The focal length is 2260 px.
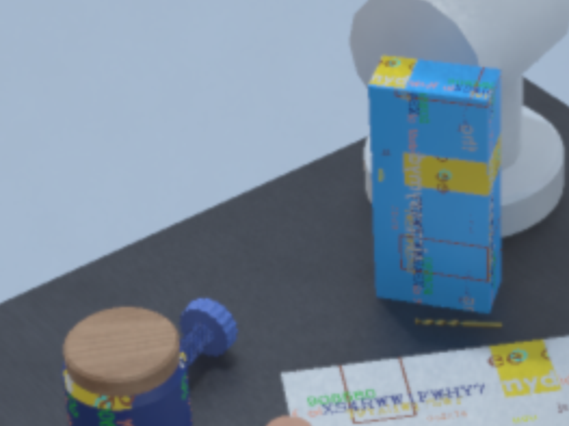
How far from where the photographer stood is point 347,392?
4.779 ft

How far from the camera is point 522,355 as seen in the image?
1.477 meters

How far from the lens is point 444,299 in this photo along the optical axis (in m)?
1.516

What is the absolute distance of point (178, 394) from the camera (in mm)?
1344

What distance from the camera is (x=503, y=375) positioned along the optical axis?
1462mm
